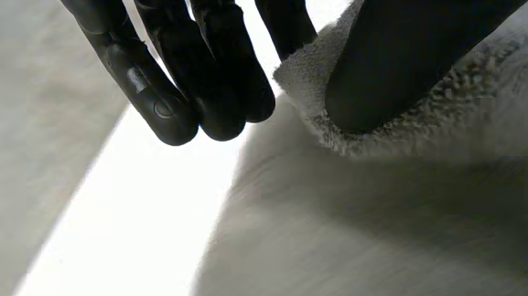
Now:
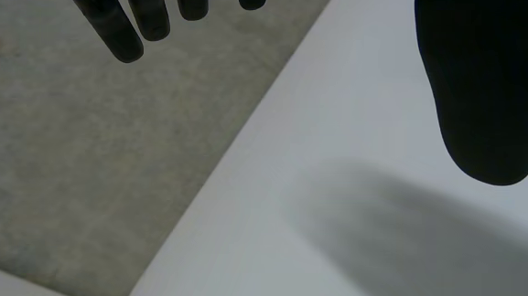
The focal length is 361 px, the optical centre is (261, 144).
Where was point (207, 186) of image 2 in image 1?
[18, 295]
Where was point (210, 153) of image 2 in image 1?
[23, 251]
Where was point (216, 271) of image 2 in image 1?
out of view
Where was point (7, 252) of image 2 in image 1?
out of view
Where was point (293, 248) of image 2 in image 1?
out of view
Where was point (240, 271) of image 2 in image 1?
out of view
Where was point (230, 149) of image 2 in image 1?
[47, 242]
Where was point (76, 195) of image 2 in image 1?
out of view
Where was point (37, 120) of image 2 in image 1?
out of view
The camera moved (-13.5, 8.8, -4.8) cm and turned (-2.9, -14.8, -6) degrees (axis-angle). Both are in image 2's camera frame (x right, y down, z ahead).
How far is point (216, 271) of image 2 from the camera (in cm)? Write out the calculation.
In image 1: out of view, so can't triangulate
Depth by eye ≈ 45.3 cm
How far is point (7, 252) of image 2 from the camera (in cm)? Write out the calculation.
In image 1: out of view, so can't triangulate
Depth by eye ≈ 60.7 cm
